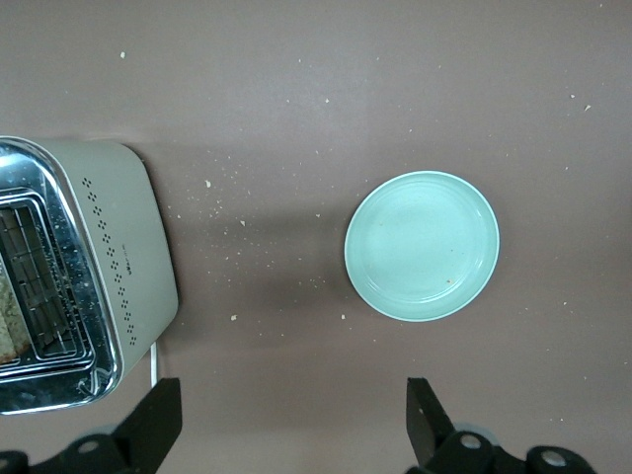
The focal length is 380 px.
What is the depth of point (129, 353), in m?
0.369
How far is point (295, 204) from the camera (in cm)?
49.5
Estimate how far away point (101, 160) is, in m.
0.378
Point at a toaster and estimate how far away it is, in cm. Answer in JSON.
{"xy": [89, 296], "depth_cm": 32.8}
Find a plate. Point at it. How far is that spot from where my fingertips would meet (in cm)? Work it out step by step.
Where the fingertips would meet: at (295, 385), depth ≈ 16.4 cm
Plate: at (422, 242), depth ≈ 50.3 cm
Ahead = object depth - fingertip depth = 50.3 - 16.4 = 33.9 cm
Right of the fingertips ≈ 14.5 cm
Down from the fingertips ≈ -6.1 cm
Straight-line distance = √(ahead² + right² + down²) = √(33.9² + 14.5² + (-6.1)²) = 37.4 cm
